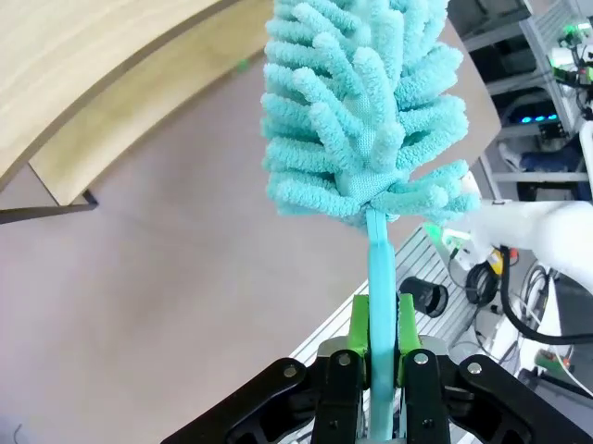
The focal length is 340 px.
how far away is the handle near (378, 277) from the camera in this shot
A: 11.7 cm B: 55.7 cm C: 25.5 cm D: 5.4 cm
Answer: A
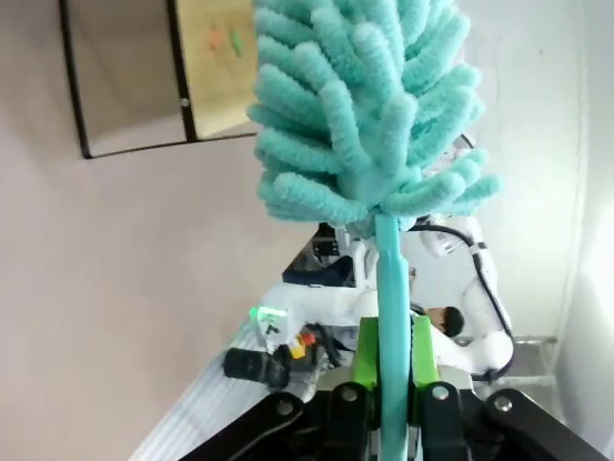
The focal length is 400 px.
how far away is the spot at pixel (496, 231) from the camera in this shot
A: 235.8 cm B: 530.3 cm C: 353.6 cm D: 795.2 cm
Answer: C
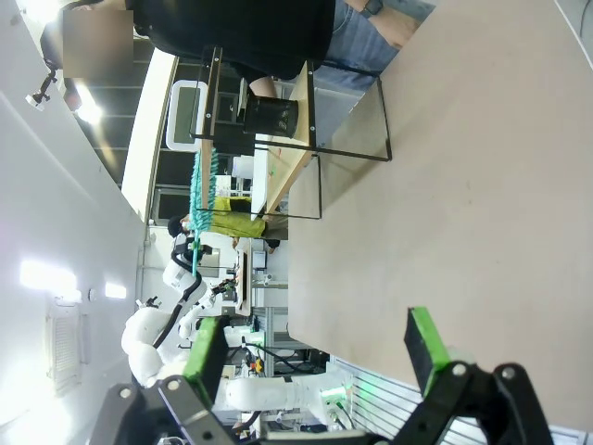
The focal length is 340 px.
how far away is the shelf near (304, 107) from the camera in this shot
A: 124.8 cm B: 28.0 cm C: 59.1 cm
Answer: C
